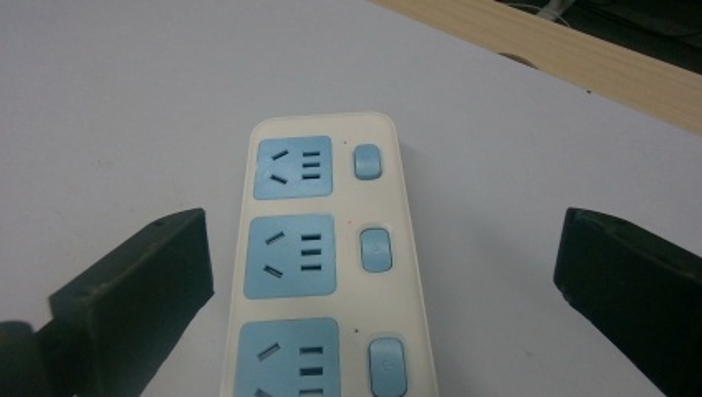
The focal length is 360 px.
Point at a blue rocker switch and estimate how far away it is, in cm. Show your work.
Position in the image: (376, 253)
Edge pixels: (376, 229), (376, 272)
Size in the image = 272 - 229 = 43 px
True size ≈ 1.7 cm
Distance = focal length · true size / size in the image = 360 · 1.7 / 43 = 14.2 cm
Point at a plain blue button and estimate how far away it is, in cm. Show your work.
Position in the image: (388, 377)
Edge pixels: (371, 368), (404, 366)
Size in the image = √((404 - 371)² + (368 - 366)²) = 33 px
True size ≈ 1.1 cm
Distance = focal length · true size / size in the image = 360 · 1.1 / 33 = 12.0 cm
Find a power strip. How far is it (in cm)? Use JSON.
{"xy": [330, 333], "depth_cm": 12.3}
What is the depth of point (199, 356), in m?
0.147
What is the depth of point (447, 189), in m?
0.189
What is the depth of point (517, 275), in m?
0.163
